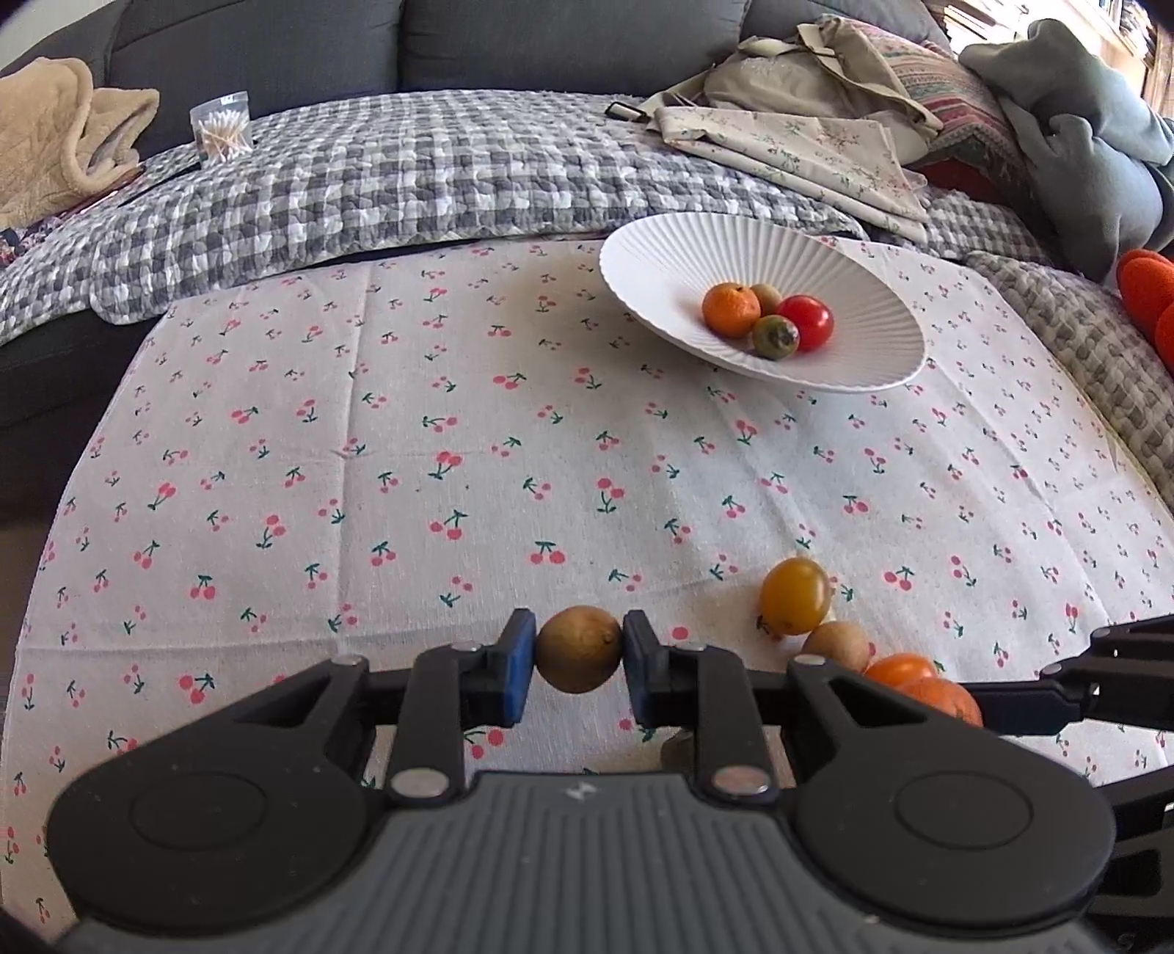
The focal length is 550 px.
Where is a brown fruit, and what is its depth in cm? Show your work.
Location: (577, 650)
Edge pixels: (578, 606), (578, 693)
Size in the image = 693 − 606 = 87 px
Physical size ≈ 2.3 cm
Depth = focal length × physical size / size in the image = 550 × 2.3 / 87 = 14.5 cm
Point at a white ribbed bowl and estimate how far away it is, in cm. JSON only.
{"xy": [662, 263], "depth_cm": 34.3}
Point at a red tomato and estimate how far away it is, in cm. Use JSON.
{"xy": [808, 312], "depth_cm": 30.5}
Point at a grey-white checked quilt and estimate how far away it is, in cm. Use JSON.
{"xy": [348, 177], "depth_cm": 36.8}
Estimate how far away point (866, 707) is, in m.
0.079
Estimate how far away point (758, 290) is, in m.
0.332
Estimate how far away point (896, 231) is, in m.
0.453
